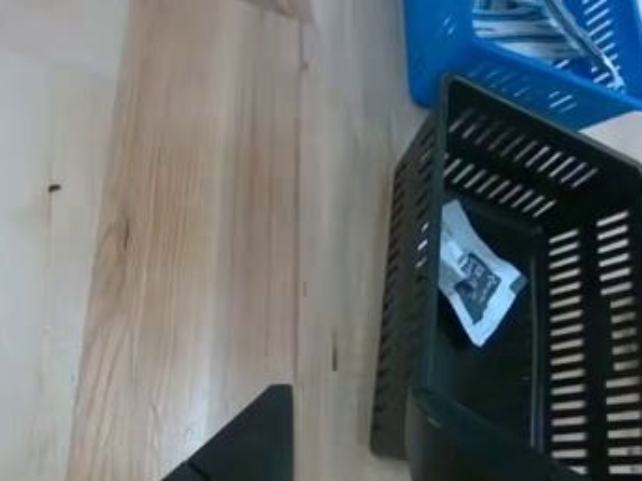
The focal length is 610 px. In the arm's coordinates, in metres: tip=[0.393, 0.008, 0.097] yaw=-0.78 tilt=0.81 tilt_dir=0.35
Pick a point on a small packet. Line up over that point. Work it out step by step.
Small packet: at (482, 282)
Spot straight below the gripper: (193, 464)
Offset right in the image ≈ 0.121 m
Offset up in the image ≈ 0.082 m
Image right, in the arm's axes = (cos(yaw), sin(yaw)) = (cos(-0.78), sin(-0.78)) = (0.711, -0.703)
Image up, in the arm's axes = (-sin(yaw), cos(yaw)) = (0.703, 0.711)
Move = offset right × image right + offset up × image up = 0.121 × (0.711, -0.703) + 0.082 × (0.703, 0.711) = (0.144, -0.027) m
New position = tip + move = (0.393, 0.008) + (0.144, -0.027) = (0.537, -0.019) m
Length of the move = √(0.144² + (-0.027)²) = 0.147 m
Lined up before the move (within 0.02 m)? 0.147 ≥ 0.02, so no
